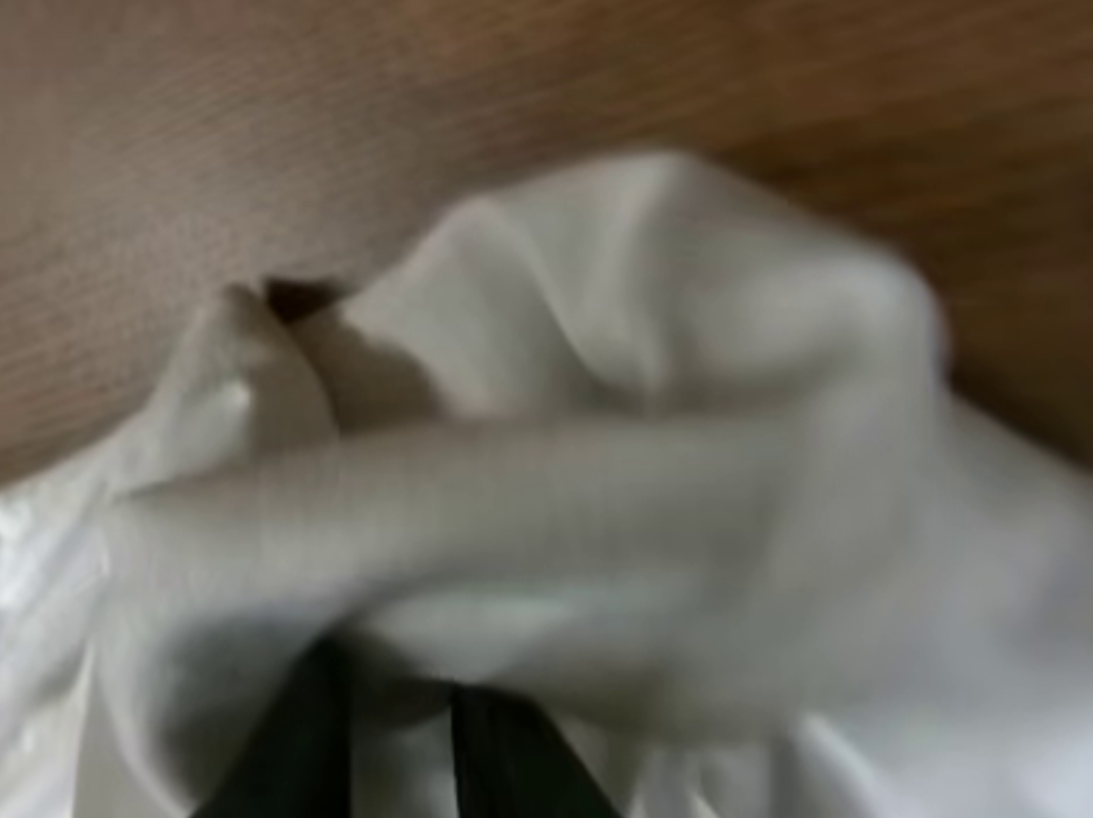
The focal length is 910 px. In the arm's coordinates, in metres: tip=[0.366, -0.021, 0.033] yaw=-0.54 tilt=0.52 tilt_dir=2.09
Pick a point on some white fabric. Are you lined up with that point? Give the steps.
White fabric: pixel (606, 472)
Where the gripper would land: (433, 674)
Offset right in the picture ≈ 0.014 m
Offset up in the picture ≈ 0.021 m
Picture right, in the arm's axes = (cos(yaw), sin(yaw)) = (cos(-0.54), sin(-0.54)) = (0.858, -0.514)
Picture up, in the arm's axes = (-sin(yaw), cos(yaw)) = (0.514, 0.858)
Move = offset right * picture right + offset up * picture up = 0.014 * (0.858, -0.514) + 0.021 * (0.514, 0.858) = (0.023, 0.011) m
Target = tip + move = (0.366, -0.021) + (0.023, 0.011) = (0.389, -0.010) m
Distance to move = sqrt(0.023^2 + 0.011^2) = 0.025 m
Lined up (within 0.02 m)? 0.025 >= 0.02, so no
